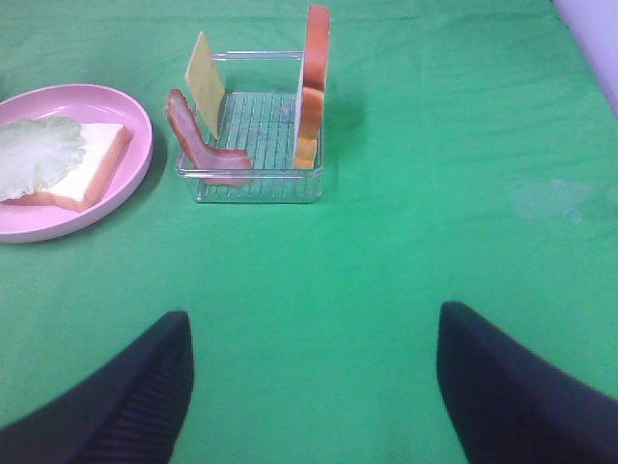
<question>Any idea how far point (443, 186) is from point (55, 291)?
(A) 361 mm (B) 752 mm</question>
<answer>A</answer>
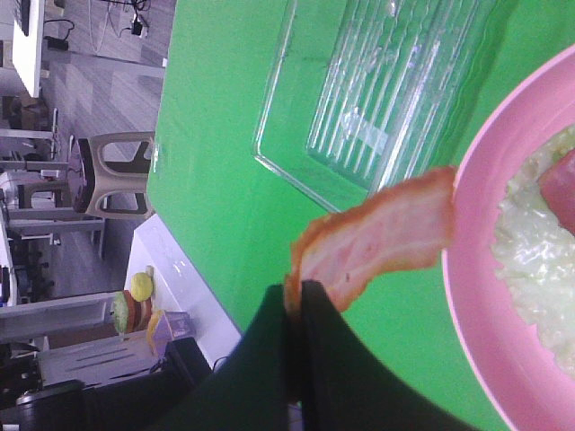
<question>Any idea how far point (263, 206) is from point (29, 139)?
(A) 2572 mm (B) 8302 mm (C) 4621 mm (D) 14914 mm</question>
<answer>C</answer>
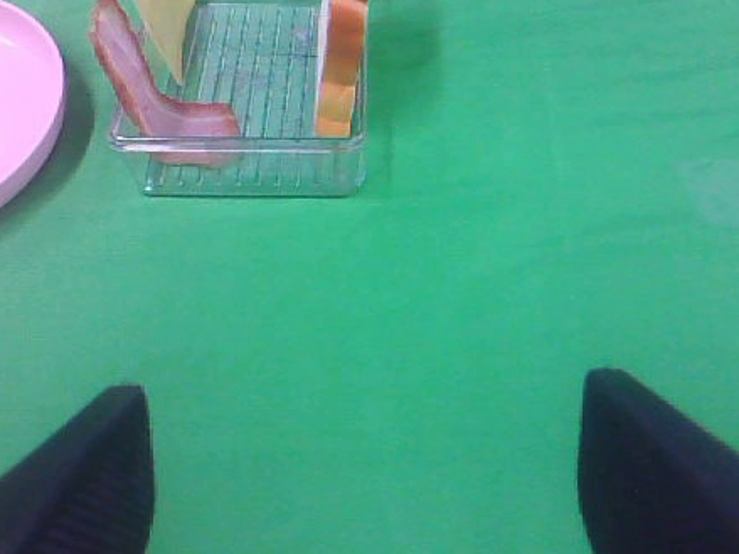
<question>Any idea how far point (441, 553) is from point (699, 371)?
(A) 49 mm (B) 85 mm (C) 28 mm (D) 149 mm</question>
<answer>D</answer>
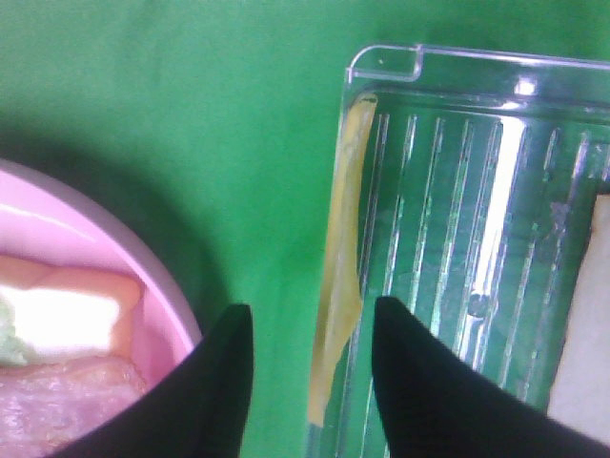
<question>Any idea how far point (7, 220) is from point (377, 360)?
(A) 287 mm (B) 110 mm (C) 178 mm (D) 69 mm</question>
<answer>C</answer>
